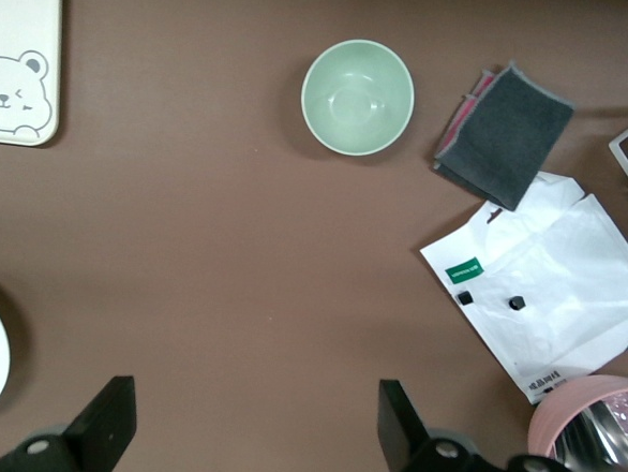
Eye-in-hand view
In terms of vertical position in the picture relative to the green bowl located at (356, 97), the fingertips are further down.
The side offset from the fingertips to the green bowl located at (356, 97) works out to 9.5 cm to the right.
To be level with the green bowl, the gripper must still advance 34.7 cm.
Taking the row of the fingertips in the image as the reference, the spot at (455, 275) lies above it.
